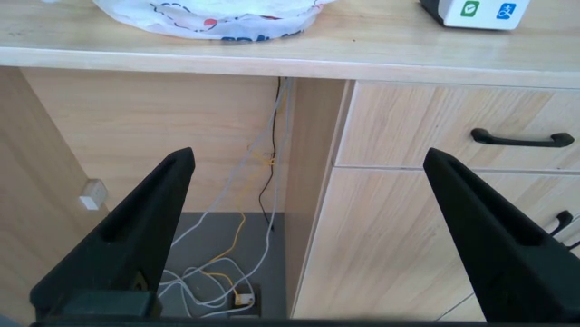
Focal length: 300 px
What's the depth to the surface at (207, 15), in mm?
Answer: 287 millimeters.
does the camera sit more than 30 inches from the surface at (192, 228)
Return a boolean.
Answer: True
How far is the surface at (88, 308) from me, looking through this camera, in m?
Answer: 0.062 meters.
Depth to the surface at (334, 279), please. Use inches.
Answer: 25.2 inches.
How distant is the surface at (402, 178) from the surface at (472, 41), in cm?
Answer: 18.3 centimeters.
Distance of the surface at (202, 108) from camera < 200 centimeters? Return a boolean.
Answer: True
